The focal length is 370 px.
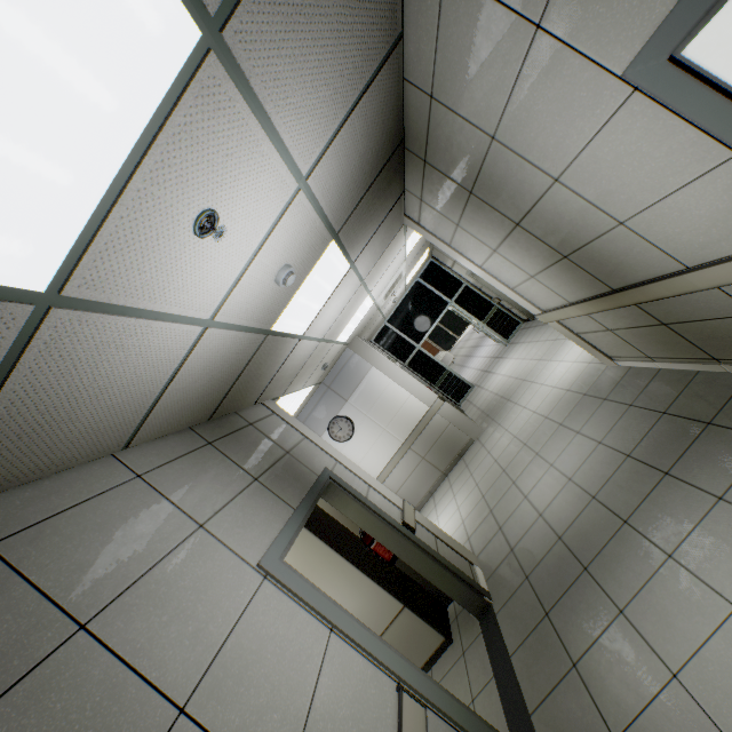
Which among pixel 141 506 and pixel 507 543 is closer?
pixel 141 506

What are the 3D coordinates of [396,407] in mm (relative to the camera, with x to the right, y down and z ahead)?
(640, 881, 7723)

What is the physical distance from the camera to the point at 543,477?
4.41 metres

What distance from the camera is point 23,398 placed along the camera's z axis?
1392 millimetres

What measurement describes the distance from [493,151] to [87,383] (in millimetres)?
2743

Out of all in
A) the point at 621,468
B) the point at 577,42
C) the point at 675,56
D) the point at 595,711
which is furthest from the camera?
the point at 621,468

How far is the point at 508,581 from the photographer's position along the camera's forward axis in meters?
3.74

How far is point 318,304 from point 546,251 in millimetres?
2254

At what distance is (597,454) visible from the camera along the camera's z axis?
380cm

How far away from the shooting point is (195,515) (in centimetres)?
224

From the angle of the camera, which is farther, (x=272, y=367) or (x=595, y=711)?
(x=272, y=367)

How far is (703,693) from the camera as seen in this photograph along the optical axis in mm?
1846

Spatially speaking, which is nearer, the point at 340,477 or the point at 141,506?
the point at 141,506

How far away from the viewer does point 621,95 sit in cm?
159

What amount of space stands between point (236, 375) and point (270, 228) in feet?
4.83

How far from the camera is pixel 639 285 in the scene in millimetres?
2670

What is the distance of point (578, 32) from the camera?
1476 mm

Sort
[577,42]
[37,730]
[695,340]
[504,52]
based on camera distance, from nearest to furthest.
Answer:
[37,730], [577,42], [504,52], [695,340]

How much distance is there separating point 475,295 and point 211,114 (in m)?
10.1

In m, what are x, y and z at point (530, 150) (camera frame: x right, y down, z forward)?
(1.01, -1.32, 2.24)

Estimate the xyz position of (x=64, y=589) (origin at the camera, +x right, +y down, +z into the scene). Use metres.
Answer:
(-1.20, 0.89, 1.46)

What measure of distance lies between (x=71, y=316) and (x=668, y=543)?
365 cm

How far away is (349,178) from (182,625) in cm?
278
